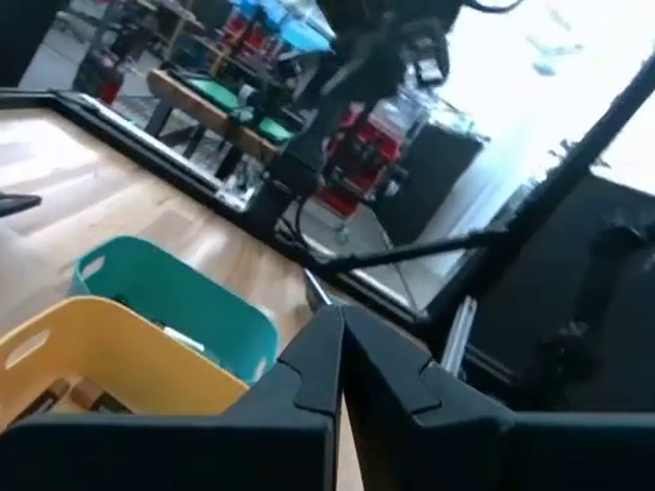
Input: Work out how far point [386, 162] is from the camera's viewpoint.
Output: 378.8 cm.
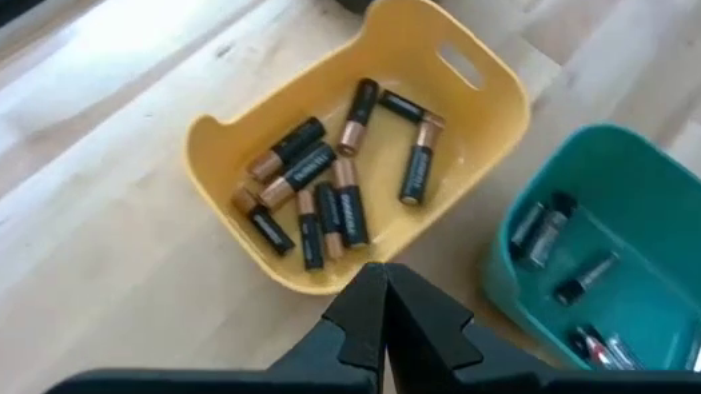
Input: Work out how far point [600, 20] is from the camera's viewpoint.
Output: 32.0 cm.
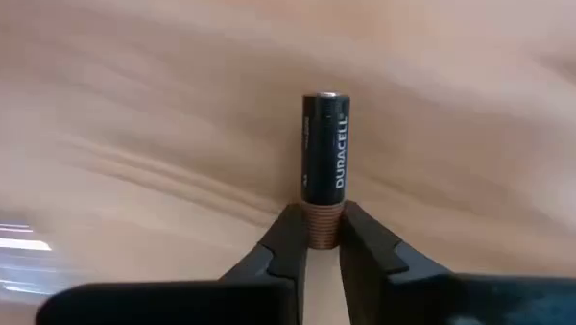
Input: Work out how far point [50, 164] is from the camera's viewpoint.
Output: 14.0 cm.
